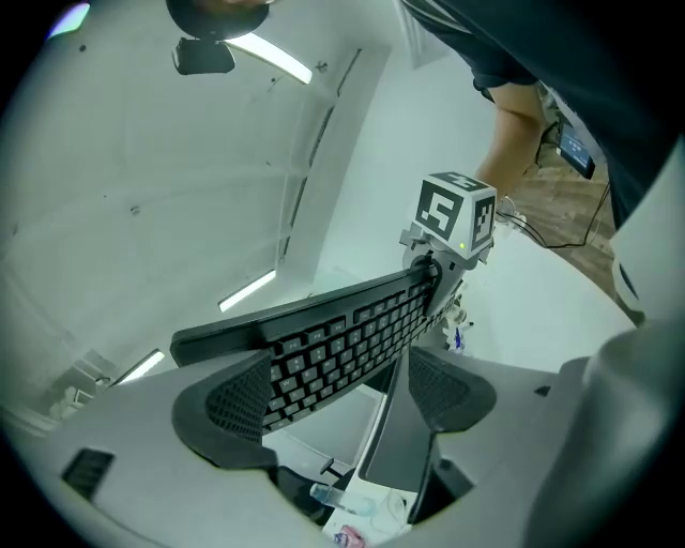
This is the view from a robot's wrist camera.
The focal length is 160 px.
the surface at [377, 171] distance to camera (cm) = 245
nearer to lens (the surface at [240, 210] / the surface at [299, 180]) = surface at [240, 210]
the surface at [323, 237] camera distance (cm) = 351
the surface at [210, 240] depth estimate (cm) = 209
depth of the surface at [461, 145] (cm) = 168
measured depth of the surface at [437, 226] (cm) = 16
